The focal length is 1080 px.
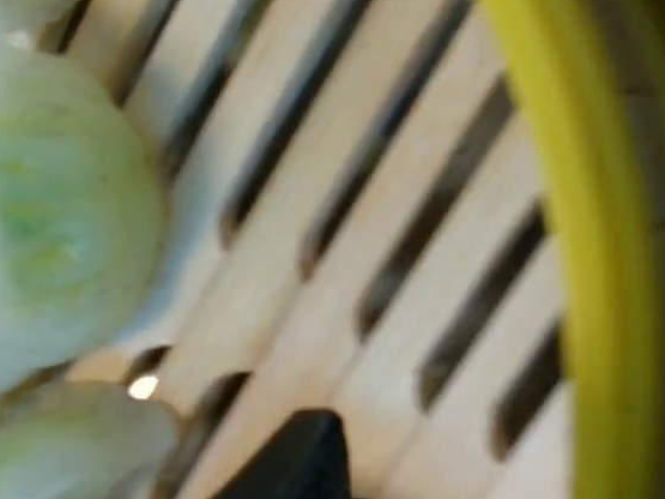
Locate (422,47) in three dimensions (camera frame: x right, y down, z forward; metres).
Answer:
(0.012, -0.028, 0.152)

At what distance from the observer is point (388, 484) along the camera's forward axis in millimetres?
159

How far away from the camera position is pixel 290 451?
104mm

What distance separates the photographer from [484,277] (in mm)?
150

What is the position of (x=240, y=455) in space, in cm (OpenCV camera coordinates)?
(-1.4, 3.1, 17.0)

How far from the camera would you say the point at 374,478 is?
15.9cm

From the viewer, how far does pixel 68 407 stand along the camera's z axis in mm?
177

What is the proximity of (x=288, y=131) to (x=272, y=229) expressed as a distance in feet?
0.049

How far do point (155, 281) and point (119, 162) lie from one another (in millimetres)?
20

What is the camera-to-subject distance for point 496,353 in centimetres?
15.1

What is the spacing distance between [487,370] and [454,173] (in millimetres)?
28

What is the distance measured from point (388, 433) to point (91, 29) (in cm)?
7.5

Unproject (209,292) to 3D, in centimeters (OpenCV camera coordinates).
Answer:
(-1.8, 0.6, 17.1)

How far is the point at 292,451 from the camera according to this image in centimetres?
10.4

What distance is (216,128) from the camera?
168mm

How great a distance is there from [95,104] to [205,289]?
3.1 centimetres

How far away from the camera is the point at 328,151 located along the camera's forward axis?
0.527 feet
